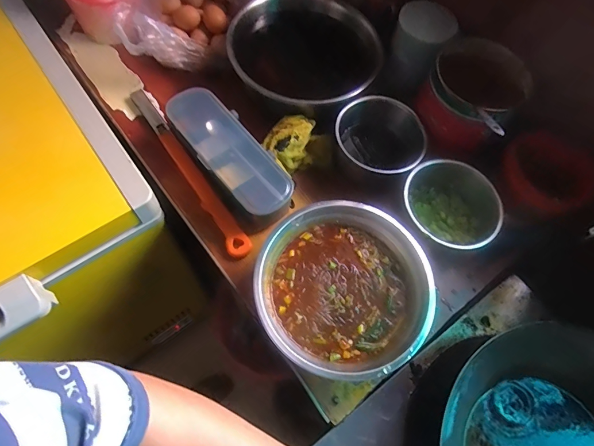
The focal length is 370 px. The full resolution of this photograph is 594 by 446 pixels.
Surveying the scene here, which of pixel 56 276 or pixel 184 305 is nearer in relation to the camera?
pixel 56 276

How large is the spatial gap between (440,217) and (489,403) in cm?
30.7

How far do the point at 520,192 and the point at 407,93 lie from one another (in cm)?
26.3

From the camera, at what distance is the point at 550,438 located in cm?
57.4

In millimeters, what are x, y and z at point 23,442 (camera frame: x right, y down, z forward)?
(-164, 131, 222)

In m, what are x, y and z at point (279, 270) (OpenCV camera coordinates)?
(-0.026, 0.071, 0.555)

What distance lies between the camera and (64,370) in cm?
25.7

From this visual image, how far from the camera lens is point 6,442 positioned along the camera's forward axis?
20.1 centimetres

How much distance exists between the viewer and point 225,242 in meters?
0.593

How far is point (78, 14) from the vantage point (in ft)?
2.339

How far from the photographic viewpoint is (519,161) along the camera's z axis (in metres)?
0.593

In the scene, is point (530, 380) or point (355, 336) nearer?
point (355, 336)

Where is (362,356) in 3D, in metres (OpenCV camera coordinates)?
(0.091, 0.187, 0.516)

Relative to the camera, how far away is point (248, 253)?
1.974 ft

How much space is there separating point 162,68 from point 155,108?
9.4 centimetres

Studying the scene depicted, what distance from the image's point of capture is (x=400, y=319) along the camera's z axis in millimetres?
543

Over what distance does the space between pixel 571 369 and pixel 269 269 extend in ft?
1.706

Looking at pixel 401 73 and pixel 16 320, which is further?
pixel 401 73

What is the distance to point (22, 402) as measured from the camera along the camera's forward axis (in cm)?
22.3

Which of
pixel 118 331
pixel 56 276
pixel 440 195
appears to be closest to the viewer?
pixel 56 276

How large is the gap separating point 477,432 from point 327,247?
0.369 m

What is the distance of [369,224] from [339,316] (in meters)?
0.152

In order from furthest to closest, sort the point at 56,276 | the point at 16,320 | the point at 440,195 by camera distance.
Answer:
the point at 440,195 → the point at 56,276 → the point at 16,320
